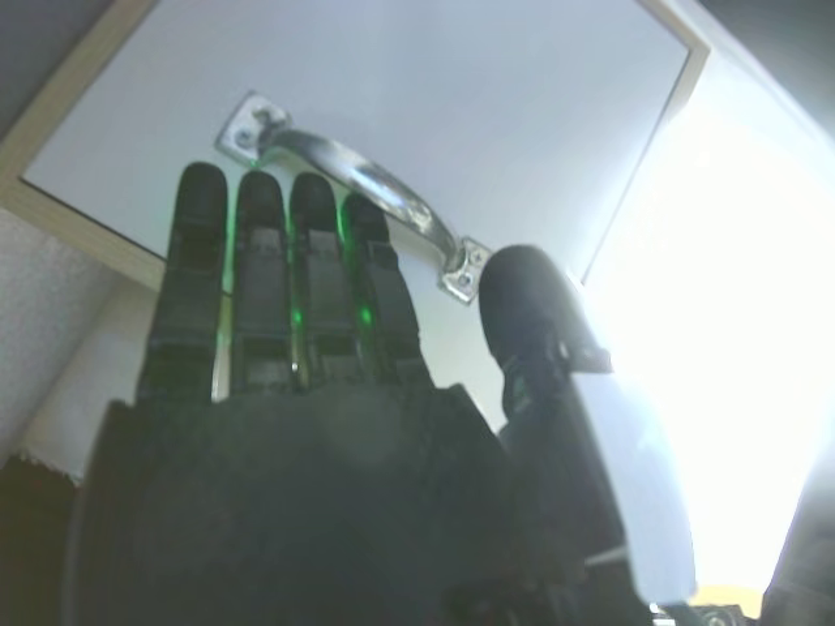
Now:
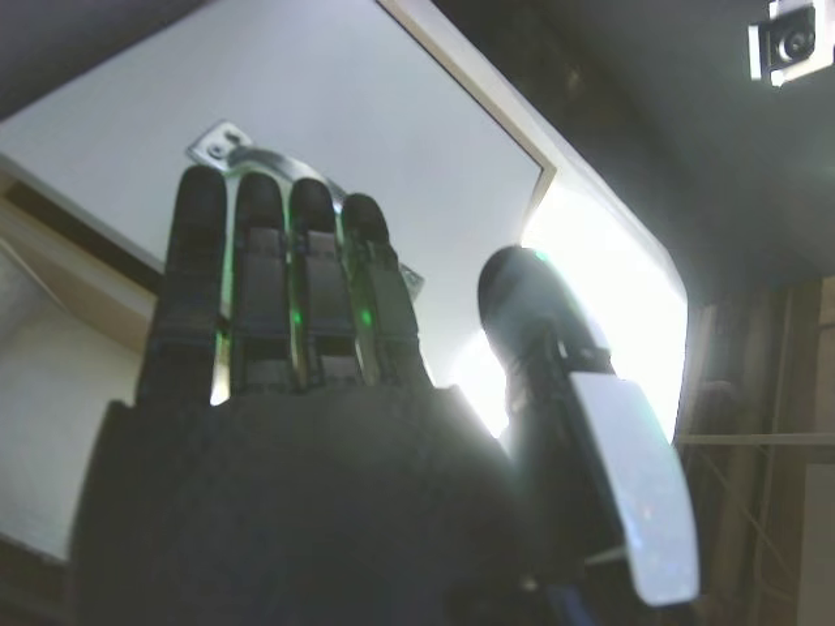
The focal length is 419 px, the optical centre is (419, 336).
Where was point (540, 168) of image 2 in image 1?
[687, 51]
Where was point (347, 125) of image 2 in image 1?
[417, 25]
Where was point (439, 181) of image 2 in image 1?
[545, 88]
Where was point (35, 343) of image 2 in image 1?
[124, 318]
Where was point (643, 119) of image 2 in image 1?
out of view
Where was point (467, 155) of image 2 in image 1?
[583, 46]
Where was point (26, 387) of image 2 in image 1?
[122, 363]
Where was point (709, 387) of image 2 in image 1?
out of view
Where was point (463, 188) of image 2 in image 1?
[579, 93]
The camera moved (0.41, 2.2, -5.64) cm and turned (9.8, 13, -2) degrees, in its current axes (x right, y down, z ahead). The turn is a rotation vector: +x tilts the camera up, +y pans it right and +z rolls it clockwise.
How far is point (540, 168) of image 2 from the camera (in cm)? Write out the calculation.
Same point in image 1: (687, 51)
Lens distortion: too large to triangulate
Estimated depth ~ 37.5 cm
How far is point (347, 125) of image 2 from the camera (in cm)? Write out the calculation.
Same point in image 1: (417, 25)
Lens distortion: too large to triangulate
Estimated depth ~ 27.5 cm
